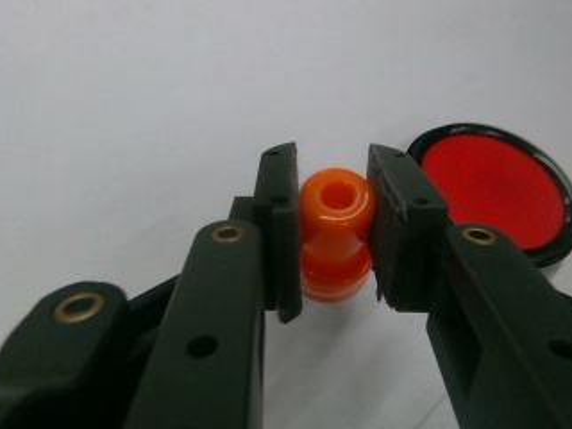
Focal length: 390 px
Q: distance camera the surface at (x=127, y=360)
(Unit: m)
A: Seen from the camera, the surface at (x=127, y=360) lies at a depth of 0.06 metres.
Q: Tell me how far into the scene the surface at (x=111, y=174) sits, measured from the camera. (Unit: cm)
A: The depth of the surface at (x=111, y=174) is 15 centimetres.
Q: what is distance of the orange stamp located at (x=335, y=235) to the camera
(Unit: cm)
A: The range from the camera to the orange stamp located at (x=335, y=235) is 10 centimetres.
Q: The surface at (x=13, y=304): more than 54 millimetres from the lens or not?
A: Yep.
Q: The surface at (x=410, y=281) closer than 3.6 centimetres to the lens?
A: Nope.
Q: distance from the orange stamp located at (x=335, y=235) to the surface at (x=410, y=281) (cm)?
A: The orange stamp located at (x=335, y=235) and the surface at (x=410, y=281) are 2 centimetres apart.
